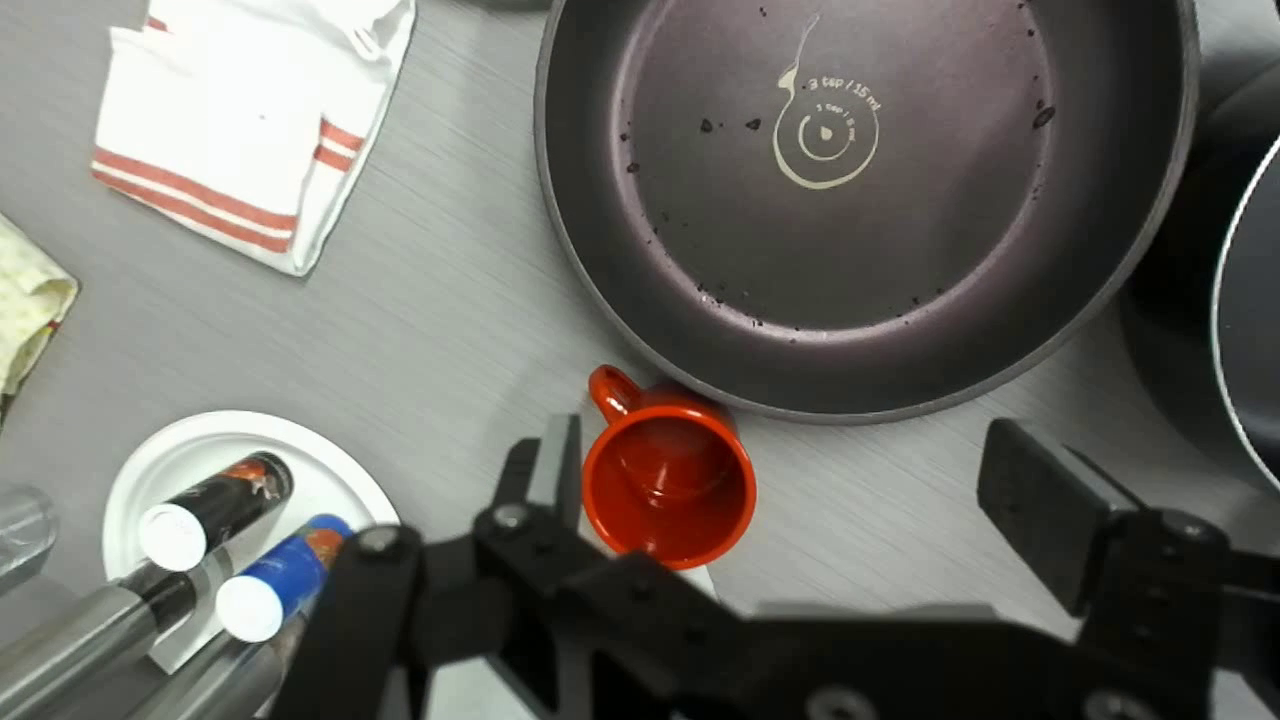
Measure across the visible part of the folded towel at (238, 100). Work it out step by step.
Physical size ≈ 15.7 cm
Edge pixels: (109, 57), (373, 145)
Apparent size = √((373 - 109)² + (145 - 57)²) = 278 px
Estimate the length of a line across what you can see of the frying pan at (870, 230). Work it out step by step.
Physical size ≈ 29.4 cm
Edge pixels: (549, 212), (1165, 212)
Apparent size = 1165 - 549 = 616 px
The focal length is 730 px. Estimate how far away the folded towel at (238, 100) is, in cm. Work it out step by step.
Distance from the camera = focal length × physical size / apparent size = 730 × 15.7 / 278 = 41.2 cm
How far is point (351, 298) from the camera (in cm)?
45.8
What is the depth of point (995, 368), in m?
0.381
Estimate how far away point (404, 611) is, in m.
0.093
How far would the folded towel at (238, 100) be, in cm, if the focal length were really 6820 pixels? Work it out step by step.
Distance from the camera = focal length × physical size / apparent size = 6820 × 15.7 / 278 = 385.2 cm
